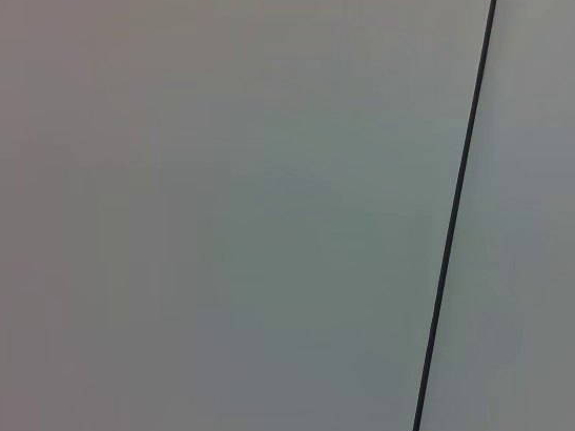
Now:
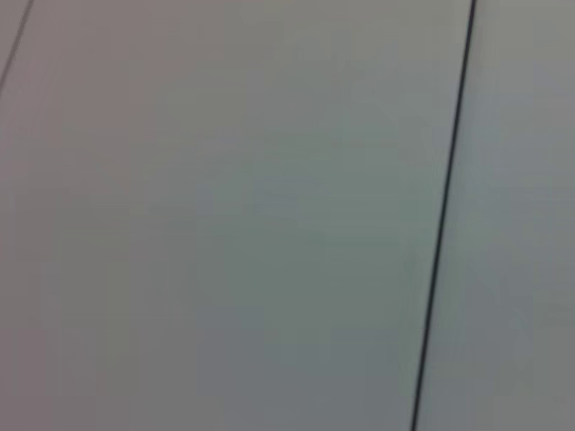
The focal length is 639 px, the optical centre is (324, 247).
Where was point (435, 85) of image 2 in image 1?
[458, 25]
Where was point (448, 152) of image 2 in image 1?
[468, 102]
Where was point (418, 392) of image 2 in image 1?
[422, 369]
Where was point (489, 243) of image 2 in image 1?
[510, 205]
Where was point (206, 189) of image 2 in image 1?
[193, 131]
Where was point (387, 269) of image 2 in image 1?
[393, 230]
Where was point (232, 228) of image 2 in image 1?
[220, 176]
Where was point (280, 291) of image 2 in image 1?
[270, 249]
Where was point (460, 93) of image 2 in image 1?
[486, 35]
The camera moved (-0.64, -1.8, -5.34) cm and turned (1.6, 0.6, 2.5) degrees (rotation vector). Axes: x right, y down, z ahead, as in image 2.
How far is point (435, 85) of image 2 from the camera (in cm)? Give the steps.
Same point in image 1: (458, 25)
Lens distortion: small
With the camera's turn undone = (458, 25) rotated by (-1.6, -0.6, -2.5) degrees = (441, 40)
Shift in y = 40 - 85 = -45 px
Pixels from centre = 40 - 247 = -207 px
Depth = (focal length * move down - pixels from centre * move ahead) / shift = (639 * (-1.8) - (-207) * (-5.34)) / (-45) = (-1150.2 - 1105.38) / (-45) = -2255.58 / (-45) = 50.1 cm
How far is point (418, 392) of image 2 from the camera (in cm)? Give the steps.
Same point in image 1: (422, 369)
Lens distortion: small
With the camera's turn undone = (422, 369) rotated by (-1.6, -0.6, -2.5) degrees = (421, 383)
Shift in y = 383 - 392 = -9 px, too small to triangulate
Estimated depth ≈ 44.8 cm
